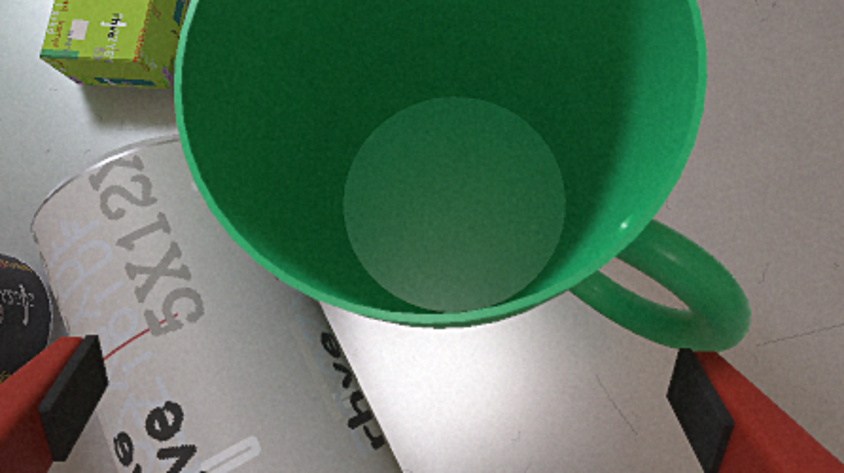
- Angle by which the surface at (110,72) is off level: 90 degrees
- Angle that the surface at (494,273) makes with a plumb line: 90 degrees
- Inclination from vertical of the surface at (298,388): 45 degrees
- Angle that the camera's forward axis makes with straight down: 12 degrees
